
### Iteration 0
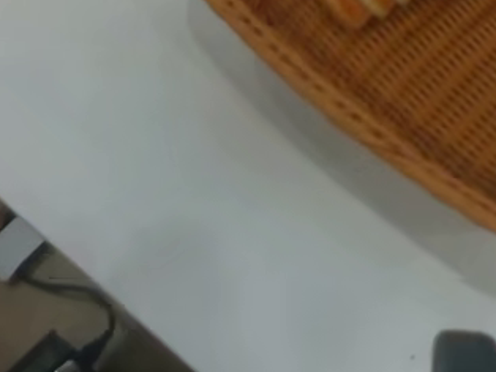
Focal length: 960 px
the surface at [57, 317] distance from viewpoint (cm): 149
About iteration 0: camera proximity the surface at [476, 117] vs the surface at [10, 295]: surface at [476, 117]

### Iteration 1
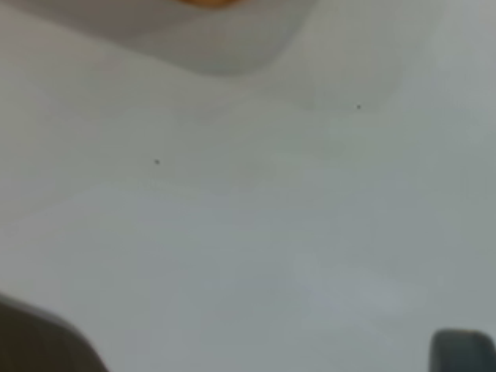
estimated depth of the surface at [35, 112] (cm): 46
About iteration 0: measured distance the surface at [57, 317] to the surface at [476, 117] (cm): 105
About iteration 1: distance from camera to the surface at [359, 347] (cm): 42
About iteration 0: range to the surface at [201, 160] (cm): 58
